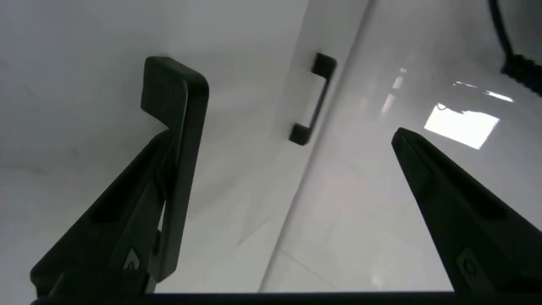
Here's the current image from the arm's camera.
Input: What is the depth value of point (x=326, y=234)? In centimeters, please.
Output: 56.7
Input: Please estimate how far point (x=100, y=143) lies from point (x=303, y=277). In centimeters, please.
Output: 59.9
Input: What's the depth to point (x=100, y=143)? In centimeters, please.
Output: 12.0
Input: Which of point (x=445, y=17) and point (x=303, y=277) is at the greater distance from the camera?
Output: point (x=303, y=277)
